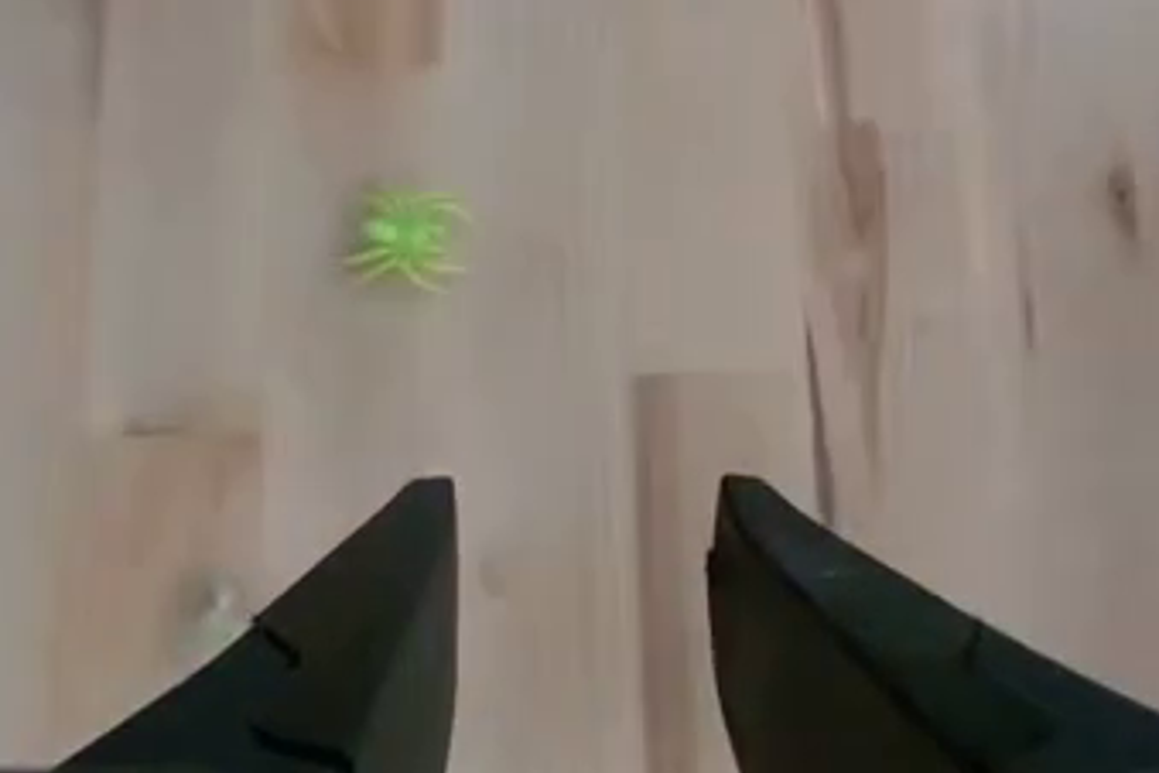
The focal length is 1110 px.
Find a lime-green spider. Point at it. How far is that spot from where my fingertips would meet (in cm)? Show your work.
Where the fingertips would meet: pixel (606, 547), depth ≈ 10.9 cm
Lime-green spider: pixel (405, 237), depth ≈ 27.2 cm
Forward = object depth - fingertip depth = 27.2 - 10.9 = 16.3 cm
Right of the fingertips ≈ -3.3 cm
Down from the fingertips ≈ -4.8 cm
Straight-line distance = √(forward² + right² + down²) = √(16.3² + (-3.3)² + (-4.8)²) = 17.3 cm
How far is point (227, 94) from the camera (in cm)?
28.0
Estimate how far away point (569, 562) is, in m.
0.258
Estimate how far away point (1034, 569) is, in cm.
26.0
